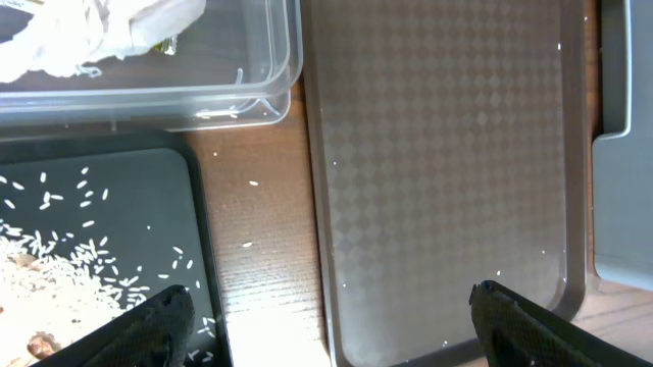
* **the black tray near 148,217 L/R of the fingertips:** left
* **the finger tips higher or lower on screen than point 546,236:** lower
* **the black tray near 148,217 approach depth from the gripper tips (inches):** 4.9
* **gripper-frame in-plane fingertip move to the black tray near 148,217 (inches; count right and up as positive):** (-4.9, -1.9)
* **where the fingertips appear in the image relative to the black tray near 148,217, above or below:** below
